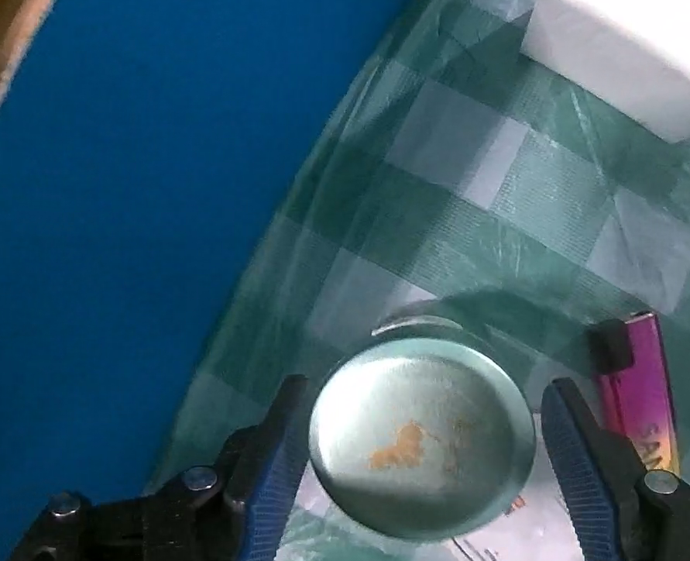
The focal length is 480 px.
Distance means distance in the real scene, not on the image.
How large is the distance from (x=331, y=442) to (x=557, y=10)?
0.111 m

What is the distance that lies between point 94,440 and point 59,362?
0.128 feet

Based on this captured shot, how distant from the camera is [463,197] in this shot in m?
0.139

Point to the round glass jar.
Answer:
[421, 441]

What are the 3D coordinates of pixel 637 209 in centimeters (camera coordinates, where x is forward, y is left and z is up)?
(12.7, -9.0, 2.2)

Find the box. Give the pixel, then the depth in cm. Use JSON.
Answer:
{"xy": [176, 115], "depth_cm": 7.6}

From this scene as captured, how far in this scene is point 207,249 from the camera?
119 millimetres

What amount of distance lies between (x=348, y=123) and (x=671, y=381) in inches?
5.33

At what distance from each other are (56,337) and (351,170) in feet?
0.327

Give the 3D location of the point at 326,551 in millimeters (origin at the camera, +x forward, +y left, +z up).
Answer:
(156, 10, -99)

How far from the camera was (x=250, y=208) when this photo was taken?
0.130m

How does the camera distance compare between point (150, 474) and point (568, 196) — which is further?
point (150, 474)

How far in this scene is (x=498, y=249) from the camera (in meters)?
0.138

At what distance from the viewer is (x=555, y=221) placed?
0.134 meters

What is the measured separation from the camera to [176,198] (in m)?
0.091

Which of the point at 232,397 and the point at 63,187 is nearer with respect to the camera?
the point at 63,187

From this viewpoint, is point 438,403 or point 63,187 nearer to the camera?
point 63,187

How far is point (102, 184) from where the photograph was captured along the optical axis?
0.068 m

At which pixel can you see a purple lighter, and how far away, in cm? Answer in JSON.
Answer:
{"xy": [636, 387], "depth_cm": 12.1}

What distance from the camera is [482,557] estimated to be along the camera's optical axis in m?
0.124
